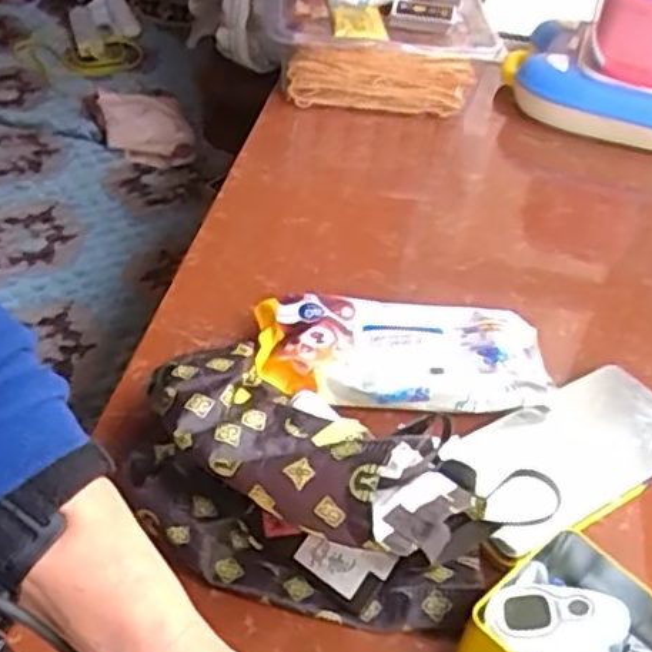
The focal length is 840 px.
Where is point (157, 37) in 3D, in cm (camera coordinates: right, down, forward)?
(-52.3, -89.4, 256.7)

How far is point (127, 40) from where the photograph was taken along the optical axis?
238.3 centimetres

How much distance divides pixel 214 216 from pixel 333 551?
1.678 ft

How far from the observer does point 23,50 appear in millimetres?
2229

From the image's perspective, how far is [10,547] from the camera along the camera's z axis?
333 mm

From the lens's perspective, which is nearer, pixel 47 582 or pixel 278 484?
pixel 47 582

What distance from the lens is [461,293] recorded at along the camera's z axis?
38.28 inches

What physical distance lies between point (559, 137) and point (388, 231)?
0.382m

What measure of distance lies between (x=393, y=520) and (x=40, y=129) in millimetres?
1607

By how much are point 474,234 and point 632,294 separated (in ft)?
0.693

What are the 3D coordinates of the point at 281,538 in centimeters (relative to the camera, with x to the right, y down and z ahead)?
(-3.5, 16.5, 65.9)

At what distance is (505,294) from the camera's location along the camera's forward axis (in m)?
0.970

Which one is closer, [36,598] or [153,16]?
[36,598]

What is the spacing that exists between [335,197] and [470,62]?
0.296m

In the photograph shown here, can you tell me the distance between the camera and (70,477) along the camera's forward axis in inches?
13.69

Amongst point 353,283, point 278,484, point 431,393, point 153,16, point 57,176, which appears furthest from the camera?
point 153,16

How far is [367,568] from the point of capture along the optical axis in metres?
0.646

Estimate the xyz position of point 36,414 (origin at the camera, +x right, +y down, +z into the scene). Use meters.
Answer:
(-0.124, 0.038, 0.354)

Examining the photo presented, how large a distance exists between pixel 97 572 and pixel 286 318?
1.674ft

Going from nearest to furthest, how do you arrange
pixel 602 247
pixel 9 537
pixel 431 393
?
1. pixel 9 537
2. pixel 431 393
3. pixel 602 247

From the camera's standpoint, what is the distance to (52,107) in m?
1.965

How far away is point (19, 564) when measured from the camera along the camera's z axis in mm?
333

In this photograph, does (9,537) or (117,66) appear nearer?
(9,537)
